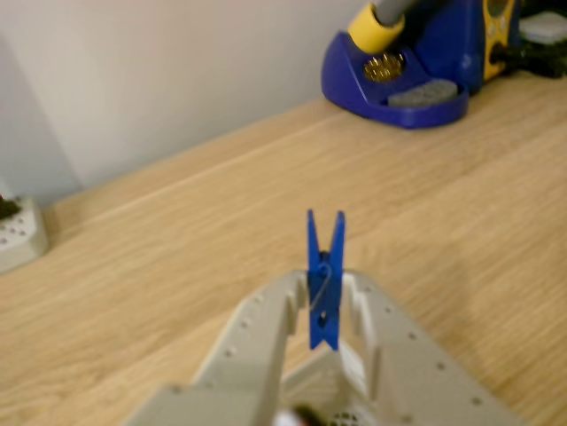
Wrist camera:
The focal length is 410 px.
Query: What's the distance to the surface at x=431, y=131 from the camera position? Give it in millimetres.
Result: 320
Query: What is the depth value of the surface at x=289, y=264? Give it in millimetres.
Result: 229
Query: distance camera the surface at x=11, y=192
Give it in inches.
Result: 13.4
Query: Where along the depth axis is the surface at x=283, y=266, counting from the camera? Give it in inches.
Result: 9.0
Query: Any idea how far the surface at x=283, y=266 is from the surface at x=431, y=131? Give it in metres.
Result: 0.184
